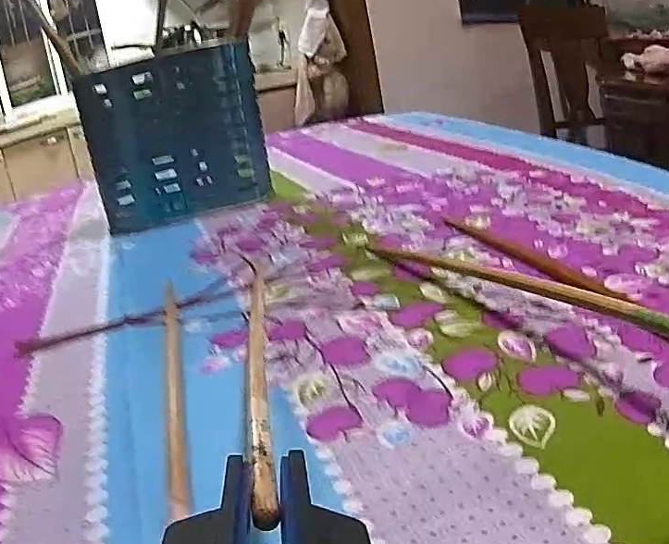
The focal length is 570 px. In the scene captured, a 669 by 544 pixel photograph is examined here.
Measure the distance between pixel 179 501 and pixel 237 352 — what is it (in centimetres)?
9.7

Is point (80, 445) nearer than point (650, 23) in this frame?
Yes

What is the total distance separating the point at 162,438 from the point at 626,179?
42.4 centimetres

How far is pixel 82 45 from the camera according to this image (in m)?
3.276

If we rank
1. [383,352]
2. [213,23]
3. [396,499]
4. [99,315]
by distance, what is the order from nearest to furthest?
[396,499]
[383,352]
[99,315]
[213,23]

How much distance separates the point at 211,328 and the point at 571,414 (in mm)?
174

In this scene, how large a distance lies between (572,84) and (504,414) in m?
2.111

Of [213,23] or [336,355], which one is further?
[213,23]

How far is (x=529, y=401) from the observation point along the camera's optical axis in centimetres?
19.5

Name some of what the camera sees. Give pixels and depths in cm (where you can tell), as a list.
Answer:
- thin dark stick (81, 332): 29.2 cm
- worn wooden chopstick (257, 374)
- chair (563, 61): 193.3 cm
- blue slotted utensil basket (171, 135): 44.0 cm

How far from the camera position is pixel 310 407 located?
0.208m

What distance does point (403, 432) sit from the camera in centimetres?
19.0

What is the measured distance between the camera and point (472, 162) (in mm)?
531

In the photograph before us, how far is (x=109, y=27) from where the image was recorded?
10.732 ft

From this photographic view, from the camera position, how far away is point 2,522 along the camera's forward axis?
15.9cm

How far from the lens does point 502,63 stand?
1890mm

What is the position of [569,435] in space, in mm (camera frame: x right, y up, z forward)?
(81, -53, 175)

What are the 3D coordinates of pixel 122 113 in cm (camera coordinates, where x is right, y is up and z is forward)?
(-16.6, 13.1, 42.4)
